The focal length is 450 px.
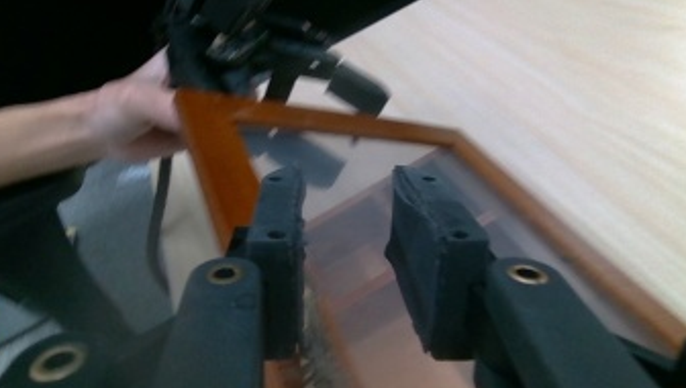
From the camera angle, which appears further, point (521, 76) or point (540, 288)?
point (521, 76)

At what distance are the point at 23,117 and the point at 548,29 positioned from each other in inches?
18.72

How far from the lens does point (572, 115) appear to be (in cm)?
37.2

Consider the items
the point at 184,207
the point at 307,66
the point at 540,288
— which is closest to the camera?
the point at 540,288

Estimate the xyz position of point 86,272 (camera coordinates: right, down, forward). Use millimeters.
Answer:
(-296, 91, 495)

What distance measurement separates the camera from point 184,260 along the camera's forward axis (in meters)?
0.387

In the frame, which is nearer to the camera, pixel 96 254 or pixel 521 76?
pixel 521 76

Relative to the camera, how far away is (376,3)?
764 mm

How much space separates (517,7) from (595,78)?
14.1 cm

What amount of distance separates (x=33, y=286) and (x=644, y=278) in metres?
0.535

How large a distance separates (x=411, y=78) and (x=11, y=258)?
43.5cm

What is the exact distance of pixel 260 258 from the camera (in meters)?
0.076

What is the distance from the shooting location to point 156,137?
30.5cm

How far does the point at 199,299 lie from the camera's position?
6.3 cm

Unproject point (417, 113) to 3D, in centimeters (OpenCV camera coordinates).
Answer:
(7.0, -7.7, 42.4)

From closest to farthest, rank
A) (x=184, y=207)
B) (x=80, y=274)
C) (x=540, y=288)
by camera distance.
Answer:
(x=540, y=288) < (x=184, y=207) < (x=80, y=274)

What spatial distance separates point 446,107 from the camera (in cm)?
41.9

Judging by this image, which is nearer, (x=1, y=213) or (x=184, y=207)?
(x=1, y=213)

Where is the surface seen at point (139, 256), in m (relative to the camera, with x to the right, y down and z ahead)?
(-0.688, 0.211, 1.462)

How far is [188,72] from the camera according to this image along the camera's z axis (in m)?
0.239

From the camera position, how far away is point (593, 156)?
34.4 cm

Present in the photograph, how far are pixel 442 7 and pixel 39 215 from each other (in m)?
0.487

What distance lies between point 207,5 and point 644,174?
31.1cm
